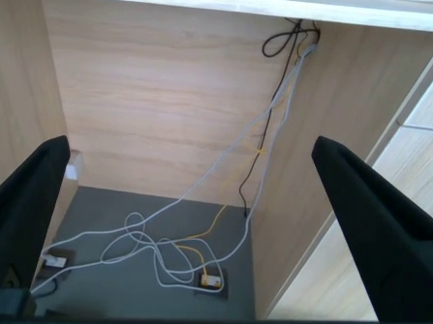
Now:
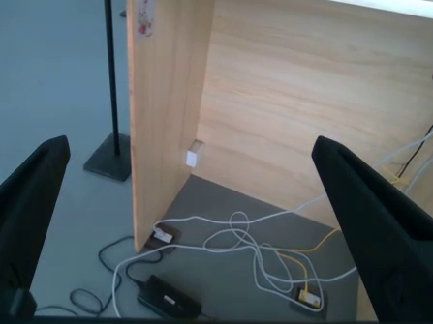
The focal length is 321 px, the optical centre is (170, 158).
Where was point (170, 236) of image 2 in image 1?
[63, 259]
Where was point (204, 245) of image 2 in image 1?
[102, 258]
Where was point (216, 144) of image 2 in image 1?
[93, 150]
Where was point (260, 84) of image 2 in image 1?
[115, 83]
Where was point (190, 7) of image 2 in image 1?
[0, 13]
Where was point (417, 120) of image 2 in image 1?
[262, 92]
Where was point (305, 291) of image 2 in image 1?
[205, 275]
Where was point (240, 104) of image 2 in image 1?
[103, 106]
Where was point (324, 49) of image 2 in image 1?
[164, 38]
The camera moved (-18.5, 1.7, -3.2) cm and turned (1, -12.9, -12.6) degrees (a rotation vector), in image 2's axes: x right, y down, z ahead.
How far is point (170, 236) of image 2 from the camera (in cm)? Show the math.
In image 1: (63, 259)
Lens distortion: small
Without the rotation = (63, 259) rotated by (-1, 12.9, 12.6) degrees = (119, 243)
Shift in x = 119 - 170 = -51 px
Pixels from centre = 119 - 170 = -51 px
Depth = (focal length · move right - pixels from centre · move ahead) / shift = (321 · (-18.5) - (-51) · (-3.2)) / (-51) = (-5938.5 - 163.2) / (-51) = -6101.7 / (-51) = 119.6 cm
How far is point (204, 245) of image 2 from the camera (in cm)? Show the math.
In image 1: (102, 258)
Lens distortion: small
Without the rotation = (102, 258) rotated by (-1, 12.9, 12.6) degrees = (154, 252)
Shift in x = 154 - 204 = -50 px
Pixels from centre = 154 - 170 = -16 px
Depth = (focal length · move right - pixels from centre · move ahead) / shift = (321 · (-18.5) - (-16) · (-3.2)) / (-50) = (-5938.5 - 51.2) / (-50) = -5989.7 / (-50) = 119.8 cm
